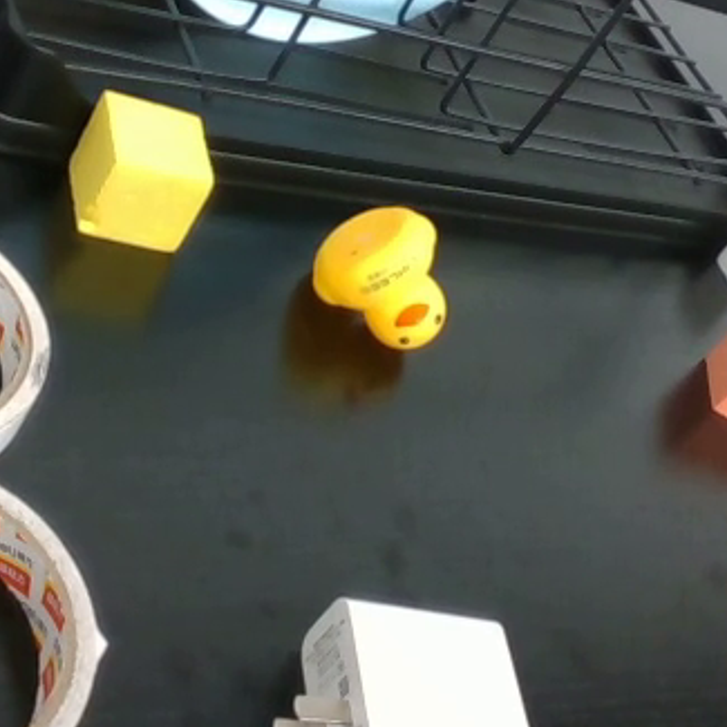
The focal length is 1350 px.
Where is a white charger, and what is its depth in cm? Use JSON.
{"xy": [417, 703], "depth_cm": 34.9}
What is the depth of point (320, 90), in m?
0.566
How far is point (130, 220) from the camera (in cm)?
45.8
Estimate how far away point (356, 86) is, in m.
0.584
